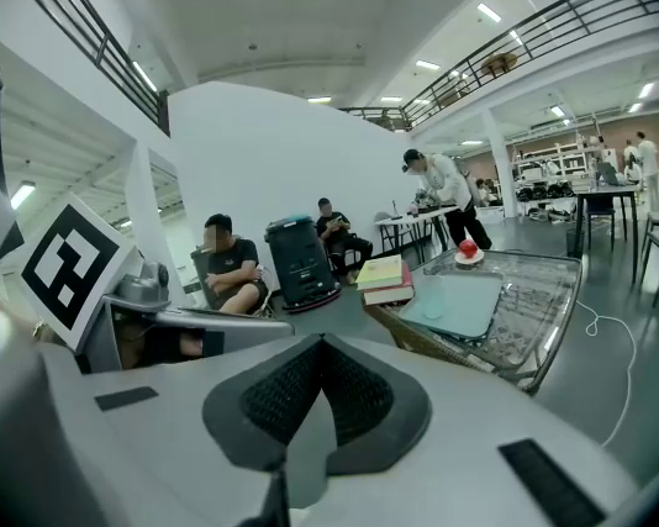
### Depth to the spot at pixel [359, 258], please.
2.79 m

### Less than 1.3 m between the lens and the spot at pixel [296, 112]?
No

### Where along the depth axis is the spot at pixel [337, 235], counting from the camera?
2.53 m

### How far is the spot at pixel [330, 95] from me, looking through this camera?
4.03 m

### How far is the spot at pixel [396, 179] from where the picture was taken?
3.10 m

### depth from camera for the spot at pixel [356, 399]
0.08 m

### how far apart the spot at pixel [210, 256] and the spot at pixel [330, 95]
5.41 m

